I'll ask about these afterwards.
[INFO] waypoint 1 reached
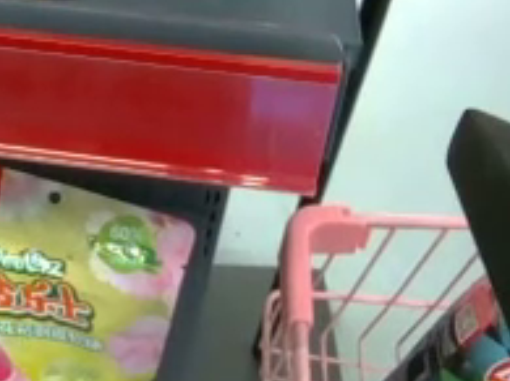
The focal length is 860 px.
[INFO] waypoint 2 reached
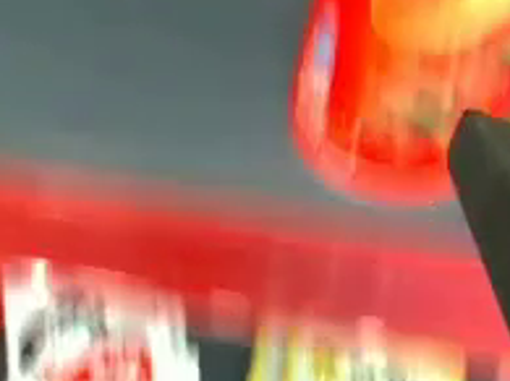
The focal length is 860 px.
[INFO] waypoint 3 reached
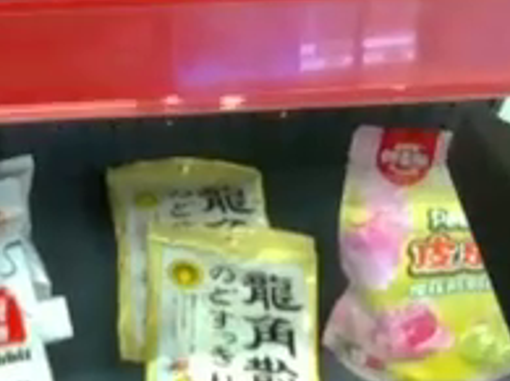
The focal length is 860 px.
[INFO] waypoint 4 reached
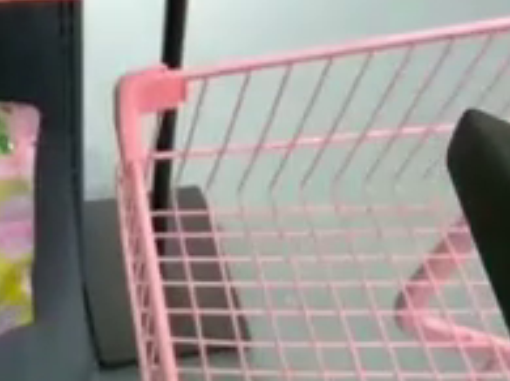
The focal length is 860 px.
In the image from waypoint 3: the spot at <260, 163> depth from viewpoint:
790 millimetres
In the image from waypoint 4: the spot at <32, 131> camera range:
535 millimetres
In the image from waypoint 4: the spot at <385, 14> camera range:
1983 millimetres
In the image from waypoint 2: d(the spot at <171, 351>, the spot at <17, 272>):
391 millimetres
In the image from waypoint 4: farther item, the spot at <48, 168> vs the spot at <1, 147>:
the spot at <48, 168>
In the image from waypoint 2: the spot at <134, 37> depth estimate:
319 millimetres
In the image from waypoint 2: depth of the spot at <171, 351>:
656 millimetres
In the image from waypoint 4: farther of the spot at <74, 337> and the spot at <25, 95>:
the spot at <25, 95>
